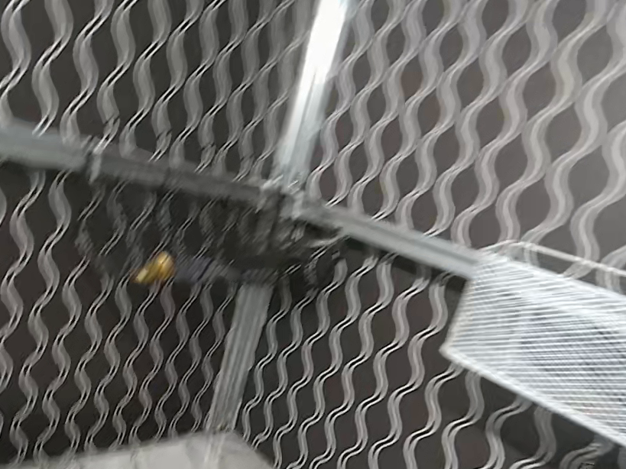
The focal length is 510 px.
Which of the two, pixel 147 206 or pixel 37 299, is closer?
pixel 37 299

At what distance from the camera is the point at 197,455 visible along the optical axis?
29.73 inches

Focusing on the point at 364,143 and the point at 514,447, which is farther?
the point at 364,143

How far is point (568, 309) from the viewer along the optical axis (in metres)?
0.555

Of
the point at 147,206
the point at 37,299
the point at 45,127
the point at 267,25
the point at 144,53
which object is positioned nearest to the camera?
the point at 45,127

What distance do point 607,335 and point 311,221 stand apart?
0.414m

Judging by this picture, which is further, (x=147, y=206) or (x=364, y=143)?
(x=364, y=143)

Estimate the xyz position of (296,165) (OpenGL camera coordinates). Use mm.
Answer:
(-35, 104, -878)

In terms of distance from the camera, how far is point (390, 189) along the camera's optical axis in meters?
0.794

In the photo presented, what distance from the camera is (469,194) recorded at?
2.385 ft

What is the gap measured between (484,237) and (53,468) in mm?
627

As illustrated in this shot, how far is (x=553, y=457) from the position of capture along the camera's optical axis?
625mm

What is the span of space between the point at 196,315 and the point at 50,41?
44.1 cm

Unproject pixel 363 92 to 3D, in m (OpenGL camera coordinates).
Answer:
(0.065, 0.199, -0.843)

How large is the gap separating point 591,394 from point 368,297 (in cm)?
34.5

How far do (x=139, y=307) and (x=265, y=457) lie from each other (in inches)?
13.52

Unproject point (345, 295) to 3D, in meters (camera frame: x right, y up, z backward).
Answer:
(0.043, -0.091, -0.820)

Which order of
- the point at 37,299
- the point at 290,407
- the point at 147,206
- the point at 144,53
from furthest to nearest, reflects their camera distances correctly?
the point at 290,407 > the point at 147,206 > the point at 144,53 > the point at 37,299

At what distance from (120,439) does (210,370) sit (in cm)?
19.7

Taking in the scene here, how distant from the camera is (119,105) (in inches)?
24.93

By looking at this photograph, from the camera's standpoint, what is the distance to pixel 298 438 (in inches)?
32.83

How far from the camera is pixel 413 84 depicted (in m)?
0.795

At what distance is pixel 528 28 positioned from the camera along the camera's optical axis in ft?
2.348
